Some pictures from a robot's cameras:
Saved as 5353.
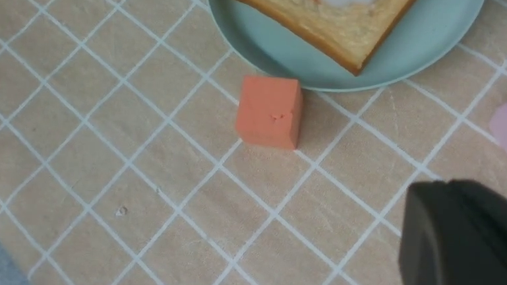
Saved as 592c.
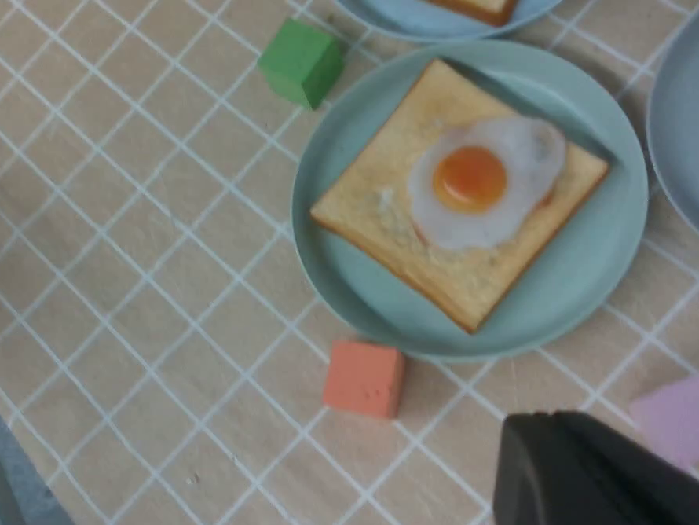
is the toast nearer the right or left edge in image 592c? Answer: Right.
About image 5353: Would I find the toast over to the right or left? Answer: Right.
